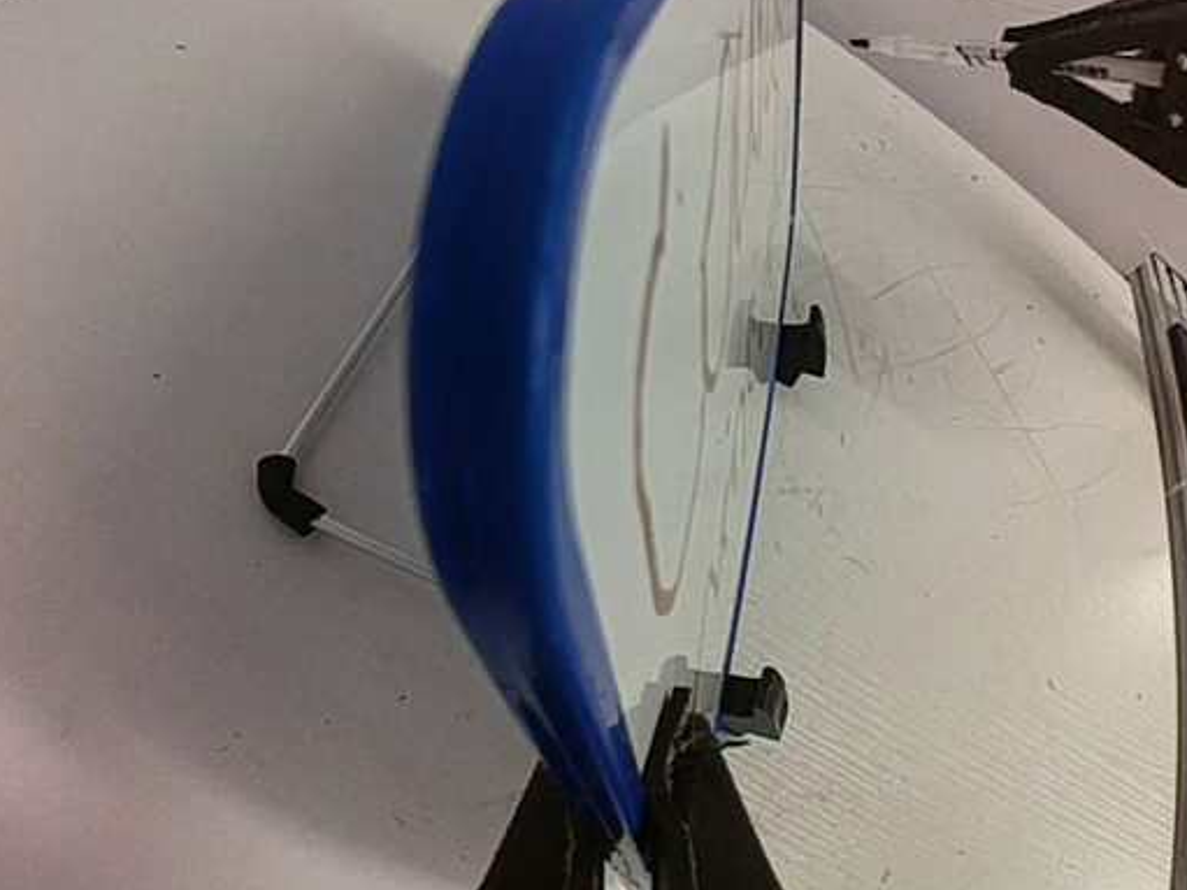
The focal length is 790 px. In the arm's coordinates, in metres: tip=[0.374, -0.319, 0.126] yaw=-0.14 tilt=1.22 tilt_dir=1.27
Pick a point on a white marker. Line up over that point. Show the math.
White marker: at (983, 54)
Going straight down, the gripper lands at: (447, 829)
Offset right in the image ≈ 0.114 m
Offset up in the image ≈ 0.214 m
Image right, in the arm's axes = (cos(yaw), sin(yaw)) = (cos(-0.14), sin(-0.14)) = (0.990, -0.140)
Image up, in the arm's axes = (-sin(yaw), cos(yaw)) = (0.140, 0.990)
Move = offset right * image right + offset up * image up = 0.114 * (0.990, -0.140) + 0.214 * (0.140, 0.990) = (0.143, 0.196) m
Target = tip + move = (0.374, -0.319) + (0.143, 0.196) = (0.517, -0.123) m
Length of the move = sqrt(0.143^2 + 0.196^2) = 0.243 m
Lined up before the move (within 0.02 m)? 0.243 >= 0.02, so no
